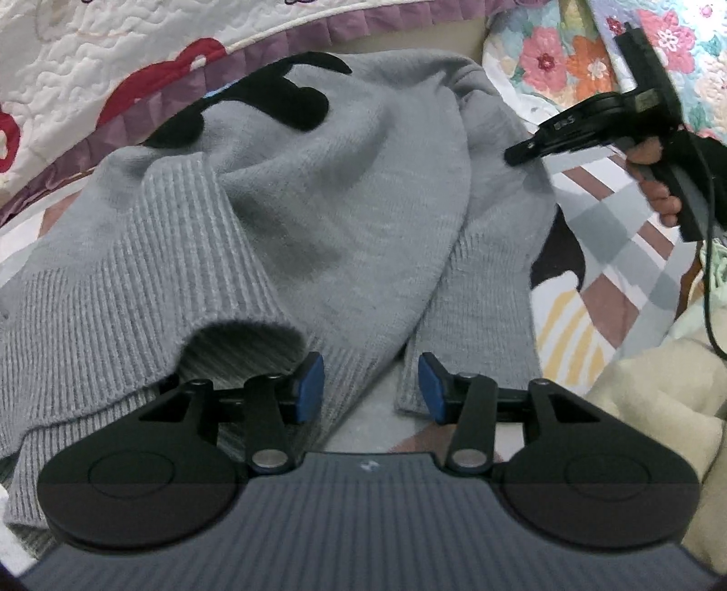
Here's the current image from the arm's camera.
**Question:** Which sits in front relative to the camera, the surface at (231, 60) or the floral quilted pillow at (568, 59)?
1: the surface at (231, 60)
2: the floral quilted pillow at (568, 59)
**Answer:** 1: the surface at (231, 60)

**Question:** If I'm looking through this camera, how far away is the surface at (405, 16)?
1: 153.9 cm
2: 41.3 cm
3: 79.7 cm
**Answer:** 2: 41.3 cm

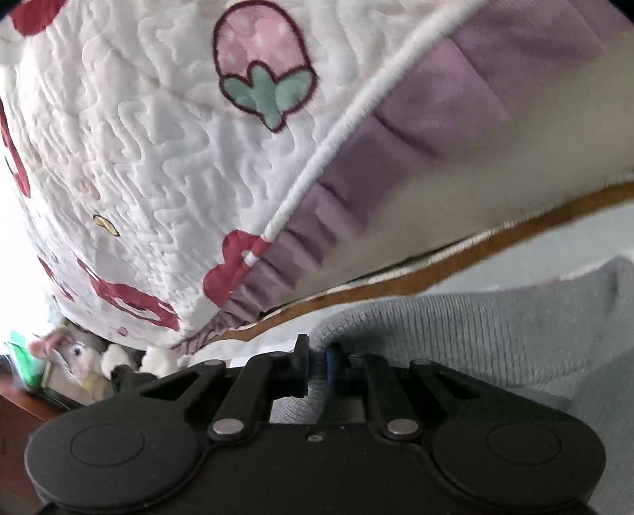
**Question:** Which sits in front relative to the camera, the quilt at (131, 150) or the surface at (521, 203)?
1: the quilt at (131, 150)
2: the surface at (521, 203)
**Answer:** 2: the surface at (521, 203)

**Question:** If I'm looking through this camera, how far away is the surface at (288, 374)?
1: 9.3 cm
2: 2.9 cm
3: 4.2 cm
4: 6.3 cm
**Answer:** 1: 9.3 cm

